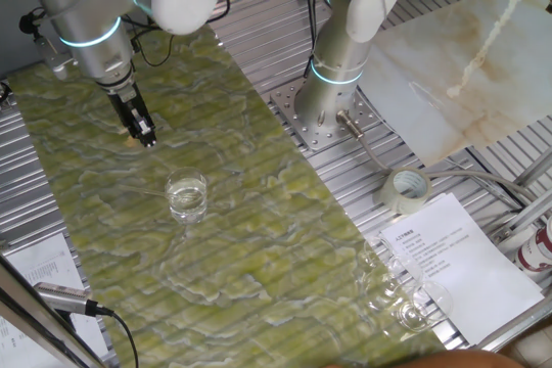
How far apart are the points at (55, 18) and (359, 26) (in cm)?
59.2
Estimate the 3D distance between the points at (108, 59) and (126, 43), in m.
0.042
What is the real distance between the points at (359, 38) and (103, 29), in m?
0.553
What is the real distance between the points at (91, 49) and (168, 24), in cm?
15.4
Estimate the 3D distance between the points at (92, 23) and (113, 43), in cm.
5.5
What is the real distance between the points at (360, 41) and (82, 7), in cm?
60.1
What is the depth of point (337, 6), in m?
0.951
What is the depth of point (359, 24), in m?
0.950
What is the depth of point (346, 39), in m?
1.000
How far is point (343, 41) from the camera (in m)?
1.007
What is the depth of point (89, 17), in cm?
68.0
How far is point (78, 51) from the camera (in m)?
0.737
